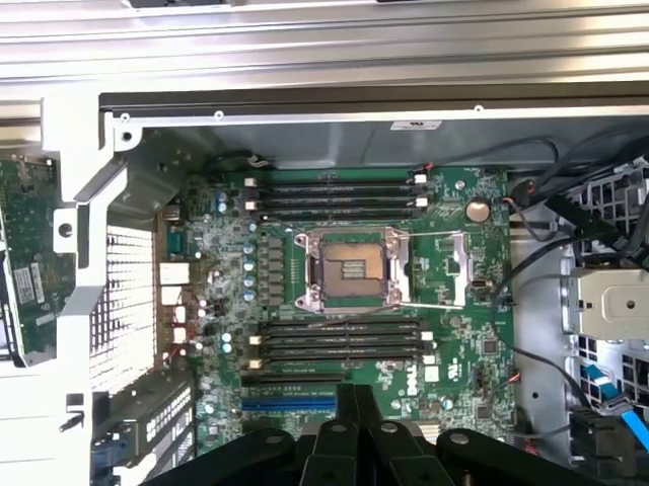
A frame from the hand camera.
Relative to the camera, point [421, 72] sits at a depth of 377mm.
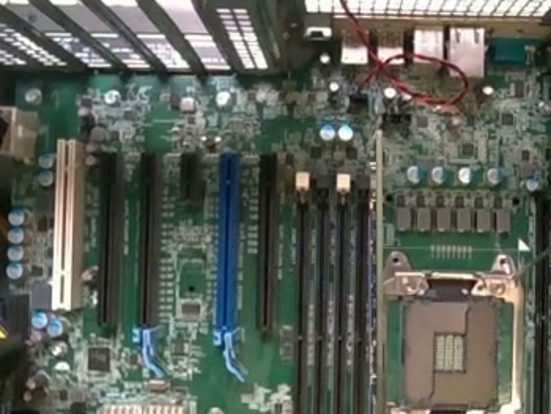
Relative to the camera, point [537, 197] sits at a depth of 312mm.
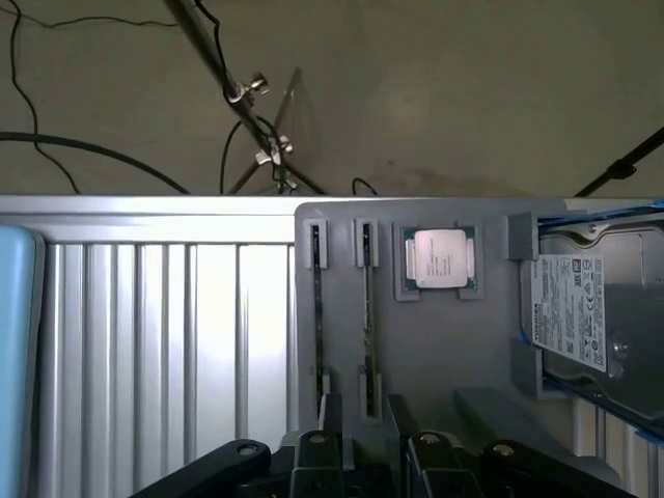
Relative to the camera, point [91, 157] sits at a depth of 1161mm.
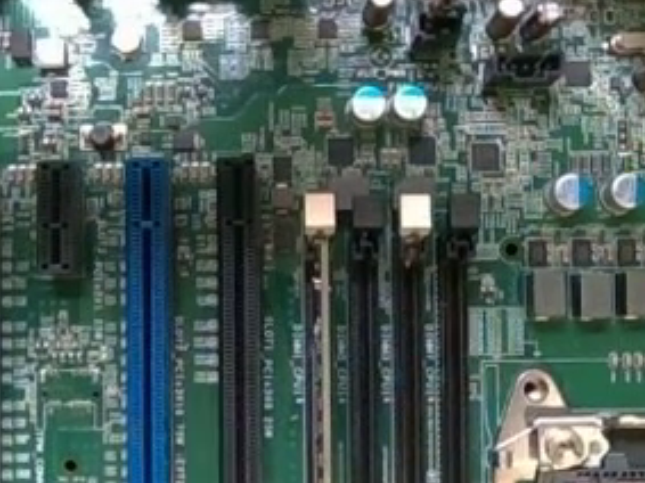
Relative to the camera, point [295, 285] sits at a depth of 208mm.
